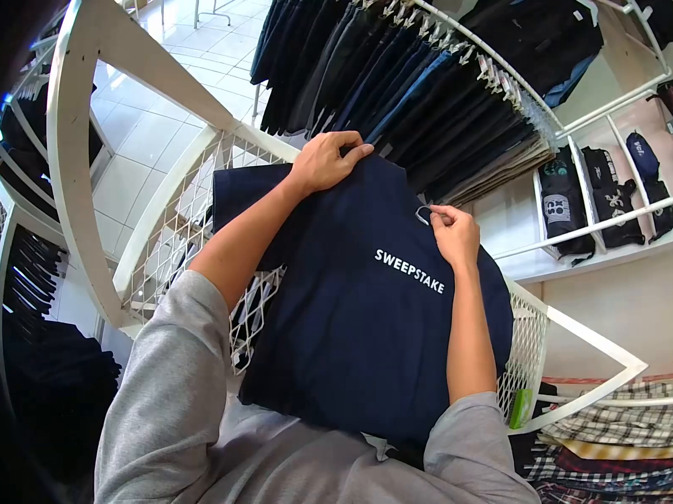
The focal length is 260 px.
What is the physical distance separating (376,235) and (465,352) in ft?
0.78

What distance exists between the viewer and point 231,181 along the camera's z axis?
1.189 feet

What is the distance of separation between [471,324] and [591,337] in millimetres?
417

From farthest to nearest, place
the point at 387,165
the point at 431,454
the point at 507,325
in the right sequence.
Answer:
the point at 507,325 > the point at 387,165 > the point at 431,454

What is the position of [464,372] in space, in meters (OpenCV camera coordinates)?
(0.195, 0.192, 0.338)

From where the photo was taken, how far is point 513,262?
1.39m

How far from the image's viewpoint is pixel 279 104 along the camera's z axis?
113.2cm

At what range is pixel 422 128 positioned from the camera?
3.581 feet

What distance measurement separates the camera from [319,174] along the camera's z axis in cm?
36.1

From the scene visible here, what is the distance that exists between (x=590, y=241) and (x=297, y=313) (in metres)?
1.35

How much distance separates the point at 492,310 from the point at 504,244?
1.50 m

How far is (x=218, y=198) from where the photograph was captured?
35.0 centimetres

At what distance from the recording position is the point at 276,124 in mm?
1297

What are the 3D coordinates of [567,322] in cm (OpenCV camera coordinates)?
(60.6, 19.6, 46.5)

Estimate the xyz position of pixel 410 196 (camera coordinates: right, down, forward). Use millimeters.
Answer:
(134, -103, 456)

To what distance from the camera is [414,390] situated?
14.85 inches

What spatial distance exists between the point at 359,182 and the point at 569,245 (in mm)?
1192

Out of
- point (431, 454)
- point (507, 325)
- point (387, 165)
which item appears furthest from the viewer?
point (507, 325)

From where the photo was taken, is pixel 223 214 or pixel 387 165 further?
pixel 387 165

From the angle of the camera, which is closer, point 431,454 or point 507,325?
point 431,454

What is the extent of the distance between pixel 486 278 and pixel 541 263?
1.18 meters

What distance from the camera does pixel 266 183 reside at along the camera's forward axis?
0.41 metres
